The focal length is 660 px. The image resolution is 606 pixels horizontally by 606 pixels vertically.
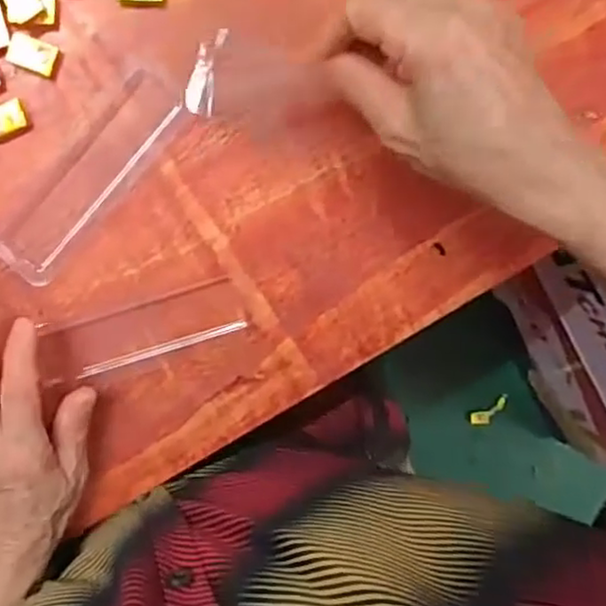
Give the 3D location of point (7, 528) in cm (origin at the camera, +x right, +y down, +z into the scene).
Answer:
(-16.1, 12.3, 33.4)

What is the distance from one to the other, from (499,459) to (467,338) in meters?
0.201

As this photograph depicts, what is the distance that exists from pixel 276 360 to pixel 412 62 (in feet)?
0.592

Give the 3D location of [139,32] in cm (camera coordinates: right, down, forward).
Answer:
(-9.1, -14.9, 35.3)

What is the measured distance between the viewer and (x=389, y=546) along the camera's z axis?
11.36 inches

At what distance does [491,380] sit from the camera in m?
1.124

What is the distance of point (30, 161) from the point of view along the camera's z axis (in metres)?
0.352

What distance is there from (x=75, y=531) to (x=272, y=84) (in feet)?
0.910

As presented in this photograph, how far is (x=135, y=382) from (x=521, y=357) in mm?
836

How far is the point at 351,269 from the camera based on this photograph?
1.265 ft

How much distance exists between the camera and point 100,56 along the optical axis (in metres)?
0.352

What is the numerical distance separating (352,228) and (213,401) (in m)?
0.127

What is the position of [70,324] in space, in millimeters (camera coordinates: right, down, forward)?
(-137, 12, 368)

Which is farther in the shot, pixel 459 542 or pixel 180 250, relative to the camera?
pixel 180 250

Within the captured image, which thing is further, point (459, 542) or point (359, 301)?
point (359, 301)

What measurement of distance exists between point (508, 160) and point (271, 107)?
0.141 m

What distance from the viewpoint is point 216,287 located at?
14.94 inches

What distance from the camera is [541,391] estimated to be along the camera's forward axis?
1.099 meters

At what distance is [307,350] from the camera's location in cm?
39.1

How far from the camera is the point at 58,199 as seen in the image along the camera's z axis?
358 millimetres
